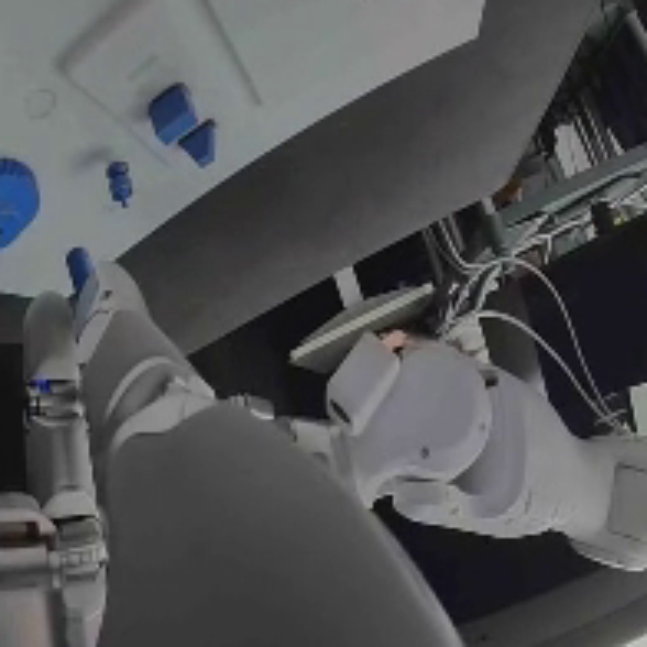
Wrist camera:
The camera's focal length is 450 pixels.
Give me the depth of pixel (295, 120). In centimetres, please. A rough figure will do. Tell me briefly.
Roughly 32 centimetres.
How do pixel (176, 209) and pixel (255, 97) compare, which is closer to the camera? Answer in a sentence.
Pixel (255, 97) is the nearer one.
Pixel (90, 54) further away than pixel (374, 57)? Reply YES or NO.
NO.
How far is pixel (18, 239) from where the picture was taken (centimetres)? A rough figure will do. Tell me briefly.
25 centimetres from the camera.
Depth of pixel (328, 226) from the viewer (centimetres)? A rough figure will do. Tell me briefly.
Roughly 57 centimetres from the viewpoint.
